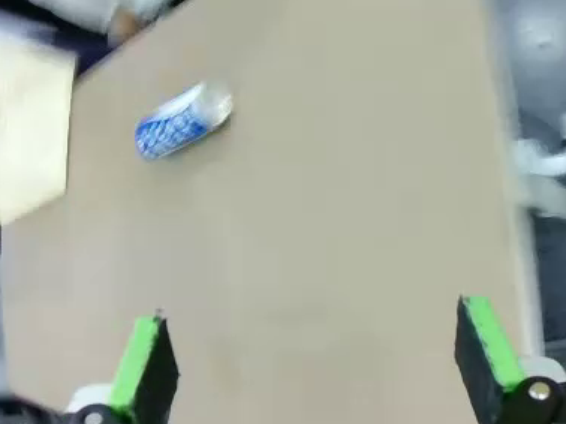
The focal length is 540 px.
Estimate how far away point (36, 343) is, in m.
0.922
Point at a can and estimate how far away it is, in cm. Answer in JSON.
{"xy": [198, 111], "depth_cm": 59.2}
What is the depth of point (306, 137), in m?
0.540
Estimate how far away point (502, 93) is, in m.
0.419
